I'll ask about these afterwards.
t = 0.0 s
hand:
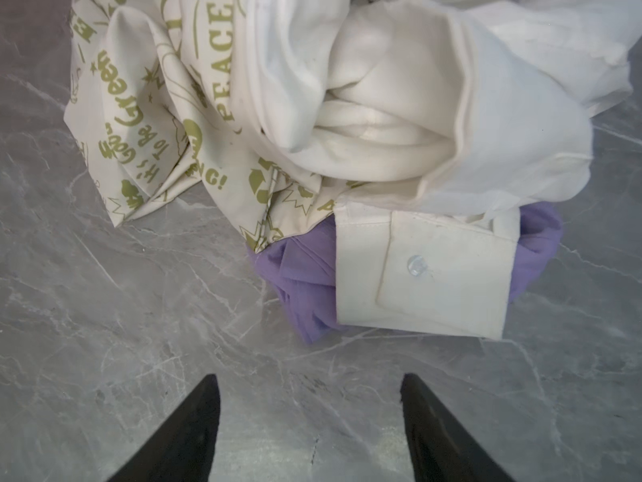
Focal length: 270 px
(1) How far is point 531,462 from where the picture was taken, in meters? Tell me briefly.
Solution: 0.167 m or so.
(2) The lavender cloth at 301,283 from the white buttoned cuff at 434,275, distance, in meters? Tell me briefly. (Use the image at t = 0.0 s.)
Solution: Roughly 0.079 m.
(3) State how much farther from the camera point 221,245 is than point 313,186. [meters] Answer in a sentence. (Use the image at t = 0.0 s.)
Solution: That's about 0.063 m.
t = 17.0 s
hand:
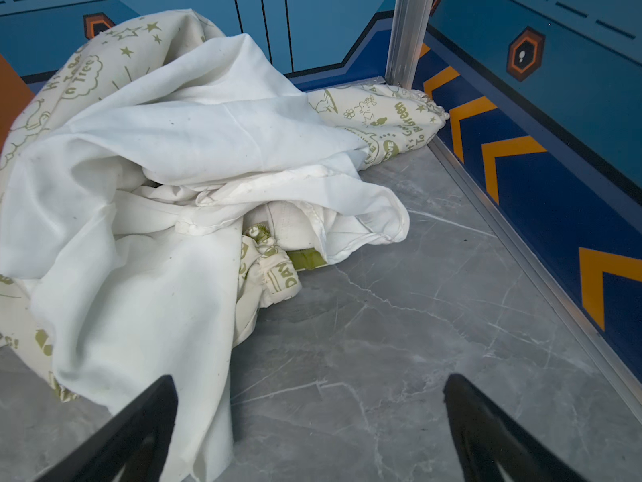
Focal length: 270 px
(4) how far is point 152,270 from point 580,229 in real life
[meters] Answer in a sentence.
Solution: I get 0.399 m.
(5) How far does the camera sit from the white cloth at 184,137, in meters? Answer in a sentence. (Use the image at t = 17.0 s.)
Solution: It's roughly 0.167 m from the lens.
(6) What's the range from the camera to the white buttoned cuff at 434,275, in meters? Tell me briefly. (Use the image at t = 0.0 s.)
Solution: Roughly 0.159 m.
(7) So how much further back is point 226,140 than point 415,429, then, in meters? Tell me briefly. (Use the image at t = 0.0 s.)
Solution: Around 0.061 m, I think.
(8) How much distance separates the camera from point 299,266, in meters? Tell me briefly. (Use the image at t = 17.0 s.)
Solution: Approximately 0.229 m.
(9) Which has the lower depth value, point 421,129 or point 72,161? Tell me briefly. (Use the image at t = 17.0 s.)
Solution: Point 72,161, it seems.
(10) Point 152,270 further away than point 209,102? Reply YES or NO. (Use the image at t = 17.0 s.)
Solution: NO
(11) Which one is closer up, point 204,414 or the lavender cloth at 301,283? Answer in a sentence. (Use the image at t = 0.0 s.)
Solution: Point 204,414 is closer to the camera.
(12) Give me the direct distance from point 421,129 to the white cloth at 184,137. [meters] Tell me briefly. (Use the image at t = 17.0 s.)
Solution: roughly 0.301 m
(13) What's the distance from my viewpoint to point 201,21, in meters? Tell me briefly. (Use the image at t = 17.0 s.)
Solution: 0.263 m, roughly.
